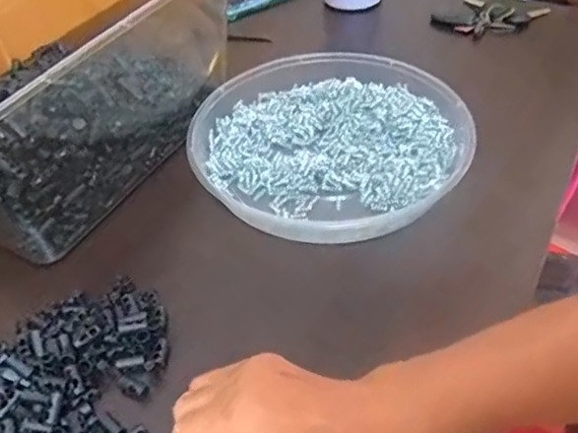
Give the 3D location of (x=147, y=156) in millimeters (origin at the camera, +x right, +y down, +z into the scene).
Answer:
(-123, -52, 497)

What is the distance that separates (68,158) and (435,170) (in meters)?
0.287

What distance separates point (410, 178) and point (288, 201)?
4.02 inches

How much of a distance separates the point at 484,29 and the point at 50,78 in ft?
1.590

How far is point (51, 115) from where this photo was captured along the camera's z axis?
1.324 ft

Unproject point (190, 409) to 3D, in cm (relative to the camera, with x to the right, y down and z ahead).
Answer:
(-4.9, 9.7, 28.7)

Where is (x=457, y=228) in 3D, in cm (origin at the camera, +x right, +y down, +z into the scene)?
(22.1, 1.6, 75.3)

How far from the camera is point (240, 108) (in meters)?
0.553

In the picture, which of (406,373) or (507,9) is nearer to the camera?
(406,373)

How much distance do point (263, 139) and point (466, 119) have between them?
18.0cm

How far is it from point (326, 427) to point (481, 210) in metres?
0.541

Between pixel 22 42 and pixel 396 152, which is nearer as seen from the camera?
pixel 396 152

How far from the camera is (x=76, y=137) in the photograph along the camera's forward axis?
41.1 centimetres

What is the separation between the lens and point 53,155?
399mm

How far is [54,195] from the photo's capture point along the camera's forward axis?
41.4 centimetres

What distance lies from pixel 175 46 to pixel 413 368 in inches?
18.71

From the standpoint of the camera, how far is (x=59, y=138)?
0.403 m

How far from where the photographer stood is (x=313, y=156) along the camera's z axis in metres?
0.502

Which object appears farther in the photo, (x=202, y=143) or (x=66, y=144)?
(x=202, y=143)

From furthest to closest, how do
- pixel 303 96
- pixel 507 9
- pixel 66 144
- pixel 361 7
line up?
pixel 361 7 → pixel 507 9 → pixel 303 96 → pixel 66 144

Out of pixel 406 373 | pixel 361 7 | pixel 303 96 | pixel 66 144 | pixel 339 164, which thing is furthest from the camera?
pixel 361 7

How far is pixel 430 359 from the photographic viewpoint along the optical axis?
0.310 m

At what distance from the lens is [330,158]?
498mm
